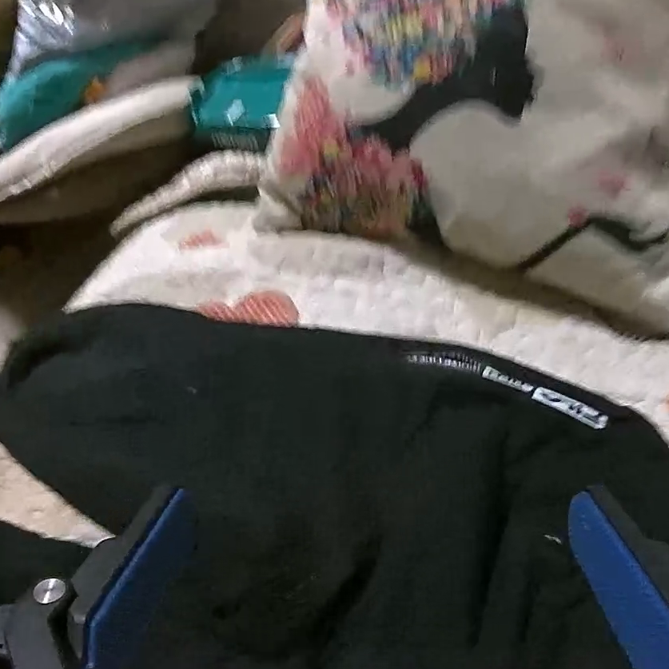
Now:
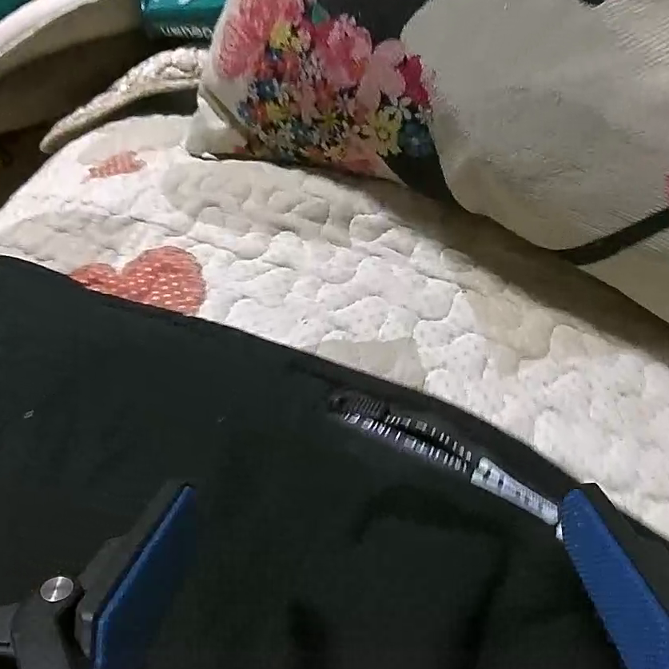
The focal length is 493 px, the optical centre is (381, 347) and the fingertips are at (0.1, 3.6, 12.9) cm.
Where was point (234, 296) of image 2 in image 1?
[319, 314]
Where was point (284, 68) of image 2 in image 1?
[334, 170]
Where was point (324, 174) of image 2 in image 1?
[361, 238]
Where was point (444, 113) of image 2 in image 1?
[438, 193]
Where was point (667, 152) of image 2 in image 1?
[566, 196]
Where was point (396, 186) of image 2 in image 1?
[410, 242]
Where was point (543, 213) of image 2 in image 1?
[500, 245]
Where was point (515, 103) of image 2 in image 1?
[478, 182]
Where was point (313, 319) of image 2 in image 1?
[372, 322]
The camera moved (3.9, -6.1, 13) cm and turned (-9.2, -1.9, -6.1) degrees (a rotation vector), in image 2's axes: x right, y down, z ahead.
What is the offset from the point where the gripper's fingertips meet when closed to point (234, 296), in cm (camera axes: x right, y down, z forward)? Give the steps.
Match in image 1: (319, 314)
Lens distortion: small
With the camera's turn undone = (319, 314) rotated by (9.2, 1.9, 6.1) degrees = (342, 228)
Parallax in x = 342 − 234 = 108 px
Pixels from centre = 342 − 381 = -39 px
Depth = (focal length × move right − pixels from centre × move ahead) ÷ parallax = (493 × 3.9 − (-39) × 13) ÷ 108 = (1922.7 − (-507)) ÷ 108 = 2429.7 ÷ 108 = 22.5 cm
Right of the camera ≈ -7.0 cm
Down from the camera ≈ -2.4 cm
From the fingertips = (right, down, depth) − fingertips = (-7.0, -2.4, 22.5) − (0.1, 3.6, 12.9) = (-7.1, -6.0, 9.6) cm
Between the fingers? no
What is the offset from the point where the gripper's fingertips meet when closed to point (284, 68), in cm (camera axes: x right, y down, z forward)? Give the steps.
Match in image 1: (334, 170)
Lens distortion: too large to triangulate
Depth by eye ≈ 20.6 cm
Right of the camera ≈ -4.7 cm
Down from the camera ≈ -13.4 cm
From the fingertips = (right, down, depth) − fingertips = (-4.7, -13.4, 20.6) − (0.1, 3.6, 12.9) = (-4.8, -17.0, 7.7) cm
Between the fingers? no
